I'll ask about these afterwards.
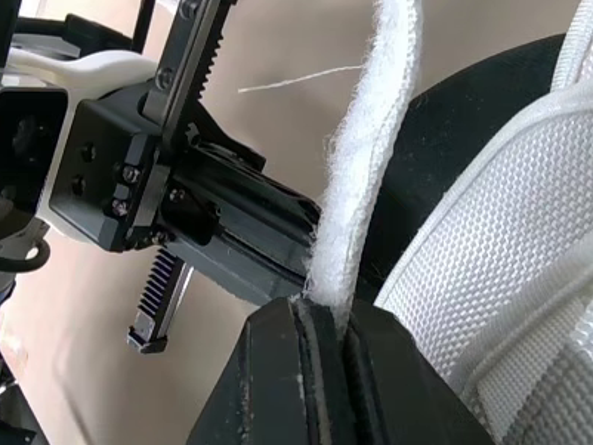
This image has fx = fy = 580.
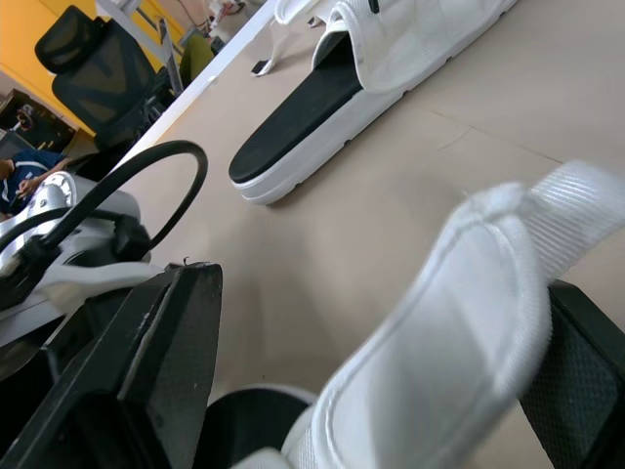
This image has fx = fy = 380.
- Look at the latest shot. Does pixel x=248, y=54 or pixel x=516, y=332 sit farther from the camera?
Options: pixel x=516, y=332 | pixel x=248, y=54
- pixel x=248, y=54
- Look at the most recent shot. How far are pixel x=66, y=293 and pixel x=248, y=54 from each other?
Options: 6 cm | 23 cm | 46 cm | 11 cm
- 46 cm
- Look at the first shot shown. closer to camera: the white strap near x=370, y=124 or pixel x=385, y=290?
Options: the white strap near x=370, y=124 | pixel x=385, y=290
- the white strap near x=370, y=124
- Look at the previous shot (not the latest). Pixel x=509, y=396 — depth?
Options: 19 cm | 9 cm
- 9 cm
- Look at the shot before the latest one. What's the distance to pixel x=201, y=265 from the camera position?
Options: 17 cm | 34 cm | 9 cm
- 17 cm
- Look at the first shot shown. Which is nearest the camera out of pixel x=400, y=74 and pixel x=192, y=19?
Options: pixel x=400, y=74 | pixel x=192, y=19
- pixel x=400, y=74
